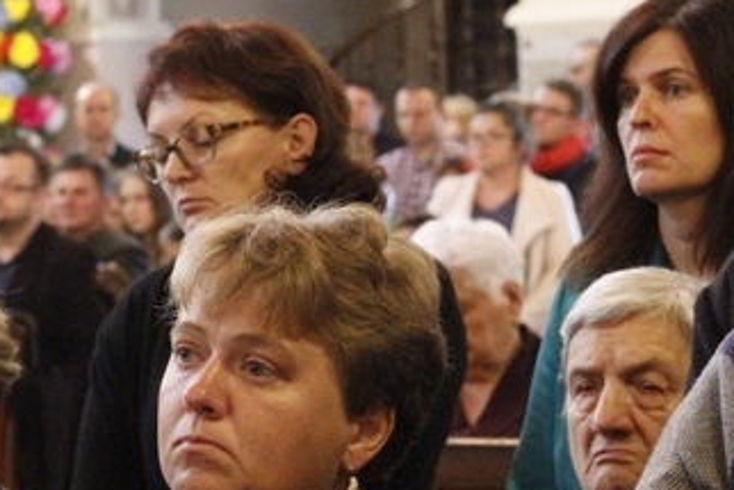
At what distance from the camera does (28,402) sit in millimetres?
5727

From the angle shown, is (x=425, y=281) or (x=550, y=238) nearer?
(x=425, y=281)

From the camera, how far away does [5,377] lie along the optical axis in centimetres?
314

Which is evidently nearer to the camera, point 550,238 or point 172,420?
point 172,420

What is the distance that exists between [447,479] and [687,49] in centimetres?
104

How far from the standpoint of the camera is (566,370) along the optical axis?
3.00m

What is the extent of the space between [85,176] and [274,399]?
635cm

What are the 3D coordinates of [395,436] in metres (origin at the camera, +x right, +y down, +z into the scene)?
(0.03, 0.20, 2.35)

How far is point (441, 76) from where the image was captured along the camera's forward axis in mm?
13641

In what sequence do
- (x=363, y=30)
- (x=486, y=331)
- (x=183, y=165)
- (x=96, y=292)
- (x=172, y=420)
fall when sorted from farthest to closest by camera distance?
(x=363, y=30), (x=96, y=292), (x=486, y=331), (x=183, y=165), (x=172, y=420)

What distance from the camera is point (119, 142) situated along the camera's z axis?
1185 centimetres

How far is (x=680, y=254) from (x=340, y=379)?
1.23 meters

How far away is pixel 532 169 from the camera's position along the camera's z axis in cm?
871

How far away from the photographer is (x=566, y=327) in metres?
3.03

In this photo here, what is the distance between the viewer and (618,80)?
3405mm

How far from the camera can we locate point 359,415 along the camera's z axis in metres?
2.30

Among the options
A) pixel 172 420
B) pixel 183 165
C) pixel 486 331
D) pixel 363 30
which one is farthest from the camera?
pixel 363 30

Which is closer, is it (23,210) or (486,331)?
(486,331)

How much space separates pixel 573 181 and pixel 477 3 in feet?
22.5

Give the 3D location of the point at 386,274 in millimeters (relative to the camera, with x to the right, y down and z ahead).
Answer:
(20, 31, 2350)

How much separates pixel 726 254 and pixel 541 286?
153 inches

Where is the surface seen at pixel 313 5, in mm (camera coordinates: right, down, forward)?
(-367, -1631, 15651)

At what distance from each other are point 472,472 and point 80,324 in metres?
2.70
